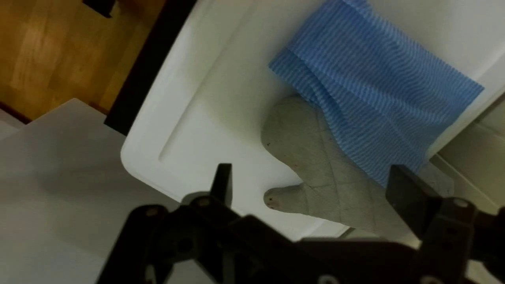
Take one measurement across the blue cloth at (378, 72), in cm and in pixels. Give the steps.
True size ≈ 14.6 cm
Edge pixels: (332, 132), (407, 37)
Apparent size = √((407 − 332)² + (132 − 37)²) = 121 px
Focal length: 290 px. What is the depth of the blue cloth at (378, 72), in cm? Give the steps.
Depth = focal length × true size / apparent size = 290 × 14.6 / 121 = 35.0 cm
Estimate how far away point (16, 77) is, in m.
1.050
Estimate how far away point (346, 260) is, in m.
0.087
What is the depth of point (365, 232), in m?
0.579
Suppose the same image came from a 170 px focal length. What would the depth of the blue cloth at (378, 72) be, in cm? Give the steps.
Depth = focal length × true size / apparent size = 170 × 14.6 / 121 = 20.5 cm
